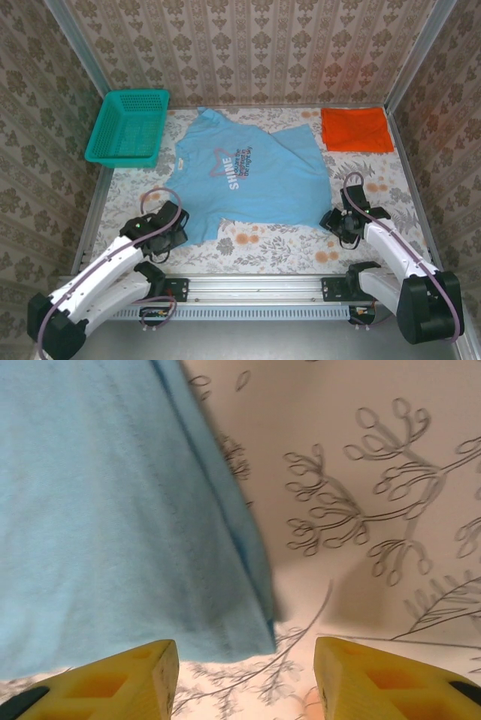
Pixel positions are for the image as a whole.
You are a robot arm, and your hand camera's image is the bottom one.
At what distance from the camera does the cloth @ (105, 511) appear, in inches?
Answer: approx. 4.7 inches
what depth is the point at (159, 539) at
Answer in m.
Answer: approx. 0.114 meters
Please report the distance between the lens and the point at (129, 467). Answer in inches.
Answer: approx. 4.3 inches
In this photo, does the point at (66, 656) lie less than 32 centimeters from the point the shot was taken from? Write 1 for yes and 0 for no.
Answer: 1
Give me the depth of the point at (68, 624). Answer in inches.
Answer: approx. 5.8 inches
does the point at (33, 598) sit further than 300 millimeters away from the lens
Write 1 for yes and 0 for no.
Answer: 0
